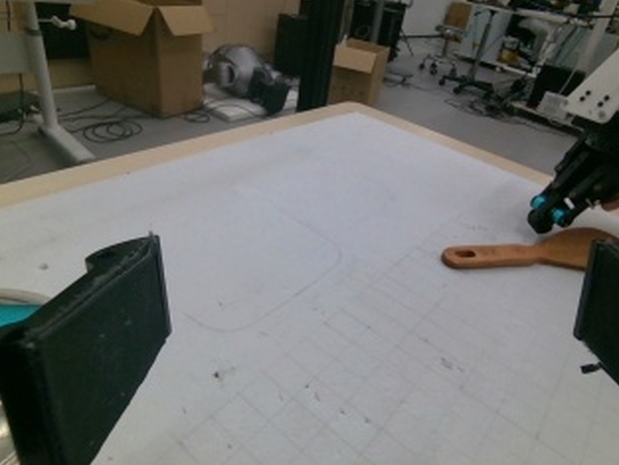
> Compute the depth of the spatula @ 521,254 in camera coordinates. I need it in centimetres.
39.1
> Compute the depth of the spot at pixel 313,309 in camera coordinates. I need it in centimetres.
30.7
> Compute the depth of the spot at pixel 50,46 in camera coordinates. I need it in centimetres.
218.6
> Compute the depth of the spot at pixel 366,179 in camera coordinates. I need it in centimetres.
50.1
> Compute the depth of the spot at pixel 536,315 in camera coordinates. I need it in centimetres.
33.4
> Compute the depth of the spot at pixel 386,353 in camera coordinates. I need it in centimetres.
28.2
